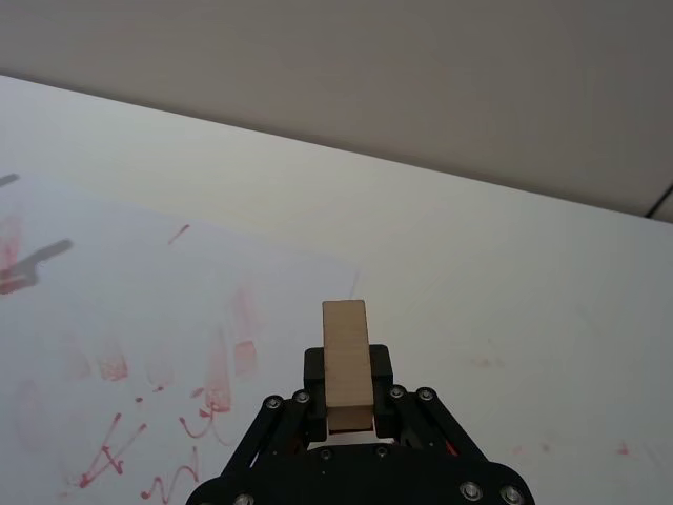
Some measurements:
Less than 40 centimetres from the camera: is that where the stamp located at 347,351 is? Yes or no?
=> yes
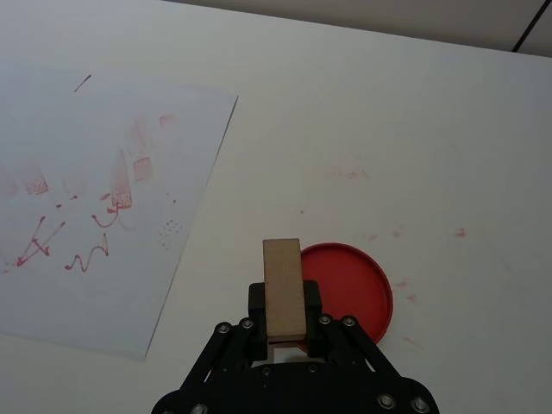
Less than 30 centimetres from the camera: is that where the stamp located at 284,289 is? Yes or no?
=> yes
